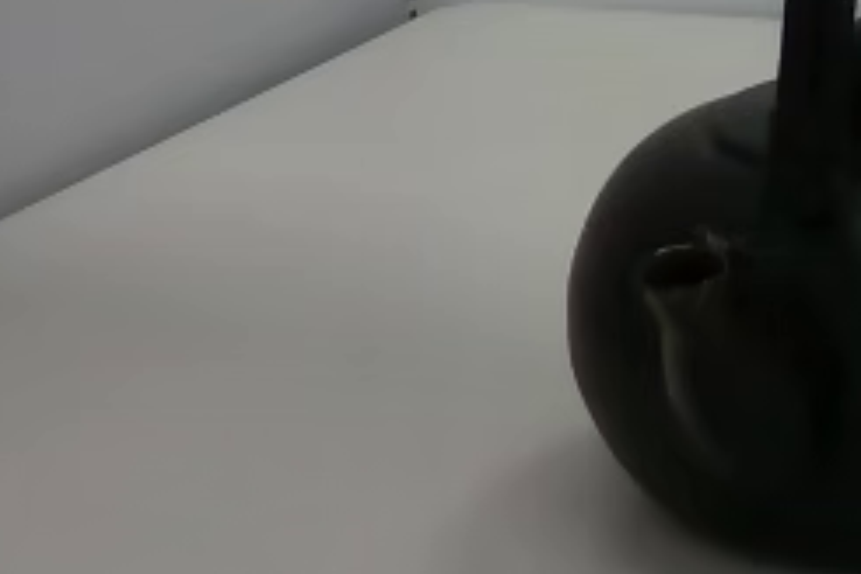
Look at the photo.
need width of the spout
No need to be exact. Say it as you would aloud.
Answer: Thirty-one millimetres
